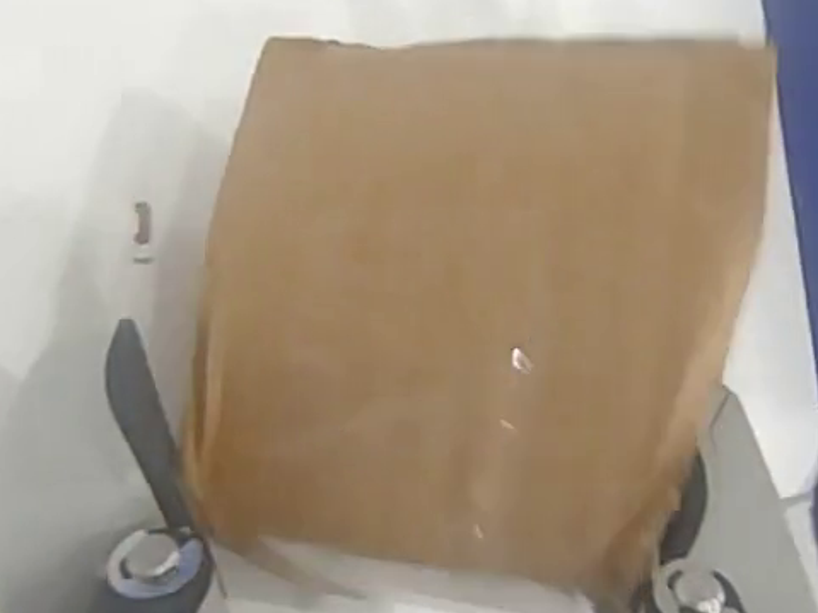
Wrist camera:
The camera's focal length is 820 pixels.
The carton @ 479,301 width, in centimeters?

7 cm.

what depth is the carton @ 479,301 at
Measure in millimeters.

109 mm.

